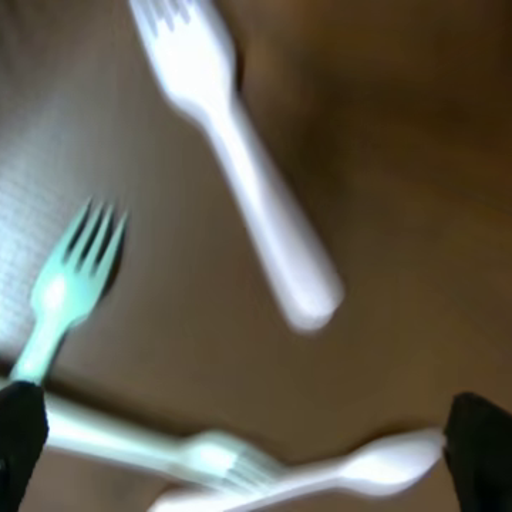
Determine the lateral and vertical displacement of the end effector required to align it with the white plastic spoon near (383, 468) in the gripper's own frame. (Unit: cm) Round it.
8 to the right and 14 down
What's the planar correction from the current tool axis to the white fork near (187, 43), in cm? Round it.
2 to the left and 7 up
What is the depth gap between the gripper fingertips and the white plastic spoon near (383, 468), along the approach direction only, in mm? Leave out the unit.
106
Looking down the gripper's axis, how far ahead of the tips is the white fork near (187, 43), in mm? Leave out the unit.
116
